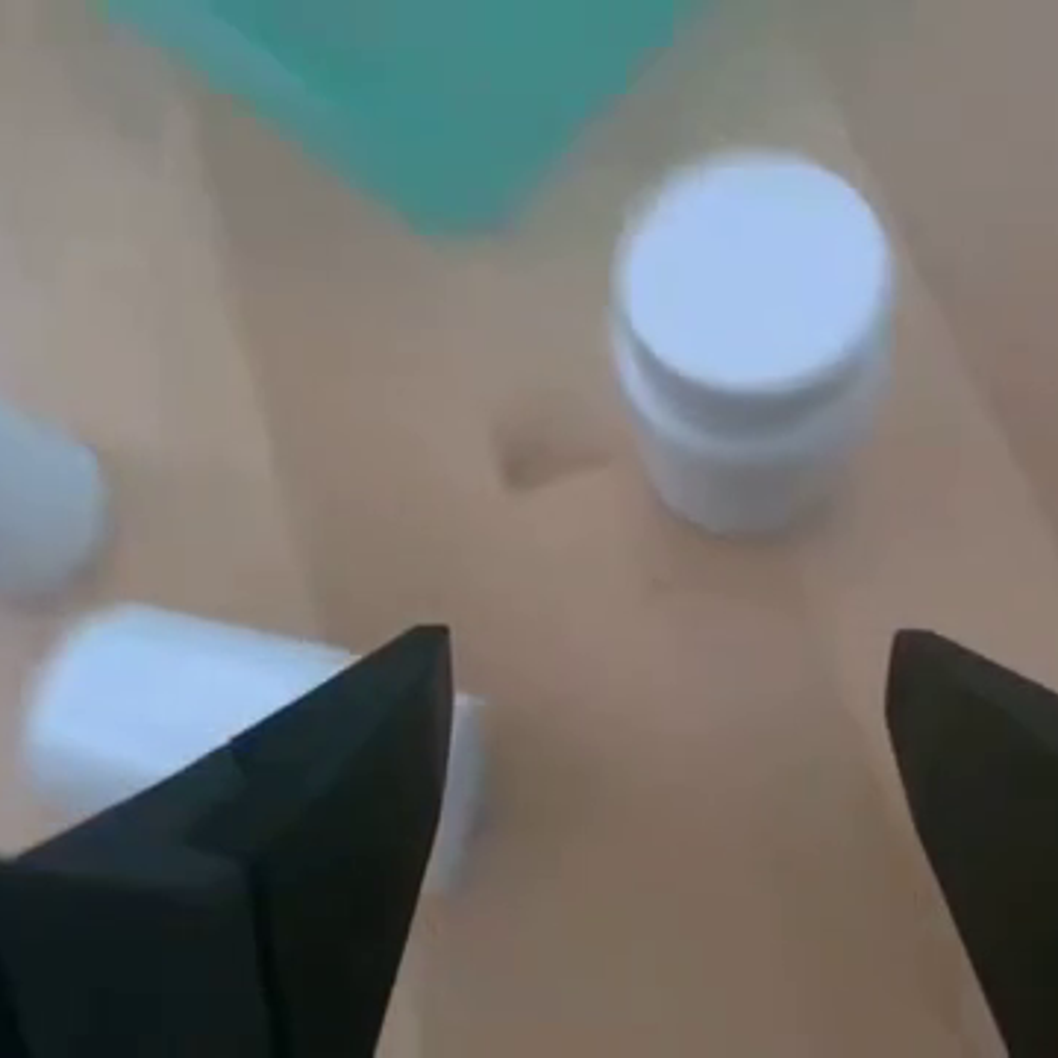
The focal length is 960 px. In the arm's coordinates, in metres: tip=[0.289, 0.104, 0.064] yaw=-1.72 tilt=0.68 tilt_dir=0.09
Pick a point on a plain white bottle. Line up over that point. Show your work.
Plain white bottle: at (756, 277)
Spot straight below the gripper: (716, 745)
Error right in the image ≈ 0.012 m
Error up in the image ≈ 0.054 m
Image right, in the arm's axes = (cos(yaw), sin(yaw)) = (cos(-1.72), sin(-1.72)) = (-0.149, -0.989)
Image up, in the arm's axes = (-sin(yaw), cos(yaw)) = (0.989, -0.149)
Move = error right × image right + error up × image up = 0.012 × (-0.149, -0.989) + 0.054 × (0.989, -0.149) = (0.052, -0.020) m
Goal = tip + move = (0.289, 0.104) + (0.052, -0.020) = (0.341, 0.084) m
Length of the move = √(0.052² + (-0.020)²) = 0.056 m
Lined up already (within 0.02 m)? 0.056 ≥ 0.02, so no
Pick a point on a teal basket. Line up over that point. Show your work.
Teal basket: at (439, 92)
Spot straight below the gripper: (716, 745)
Error right in the image ≈ -0.061 m
Error up in the image ≈ 0.157 m
Image right, in the arm's axes = (cos(yaw), sin(yaw)) = (cos(-1.72), sin(-1.72)) = (-0.149, -0.989)
Image up, in the arm's axes = (-sin(yaw), cos(yaw)) = (0.989, -0.149)
Move = error right × image right + error up × image up = -0.061 × (-0.149, -0.989) + 0.157 × (0.989, -0.149) = (0.164, 0.037) m
Goal = tip + move = (0.289, 0.104) + (0.164, 0.037) = (0.453, 0.141) m
Length of the move = √(0.164² + 0.037²) = 0.168 m
Lined up already (within 0.02 m)? 0.168 ≥ 0.02, so no
